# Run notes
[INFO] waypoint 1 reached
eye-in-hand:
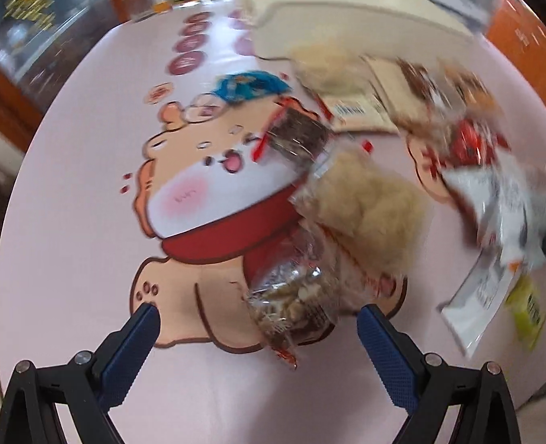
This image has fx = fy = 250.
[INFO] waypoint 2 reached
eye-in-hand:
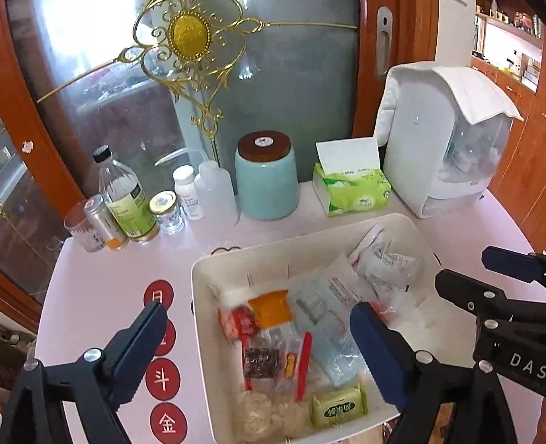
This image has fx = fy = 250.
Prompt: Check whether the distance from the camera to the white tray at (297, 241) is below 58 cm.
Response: yes

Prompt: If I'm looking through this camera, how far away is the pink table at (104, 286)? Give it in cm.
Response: 36.3 cm

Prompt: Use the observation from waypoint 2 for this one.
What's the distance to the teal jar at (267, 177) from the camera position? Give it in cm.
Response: 38.3 cm

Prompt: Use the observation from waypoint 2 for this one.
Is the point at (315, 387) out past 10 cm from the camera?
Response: yes

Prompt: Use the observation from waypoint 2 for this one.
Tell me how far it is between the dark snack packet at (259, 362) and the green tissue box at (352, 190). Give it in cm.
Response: 31.0 cm

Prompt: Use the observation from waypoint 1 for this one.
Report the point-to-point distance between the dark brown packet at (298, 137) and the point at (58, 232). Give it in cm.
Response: 25.0 cm

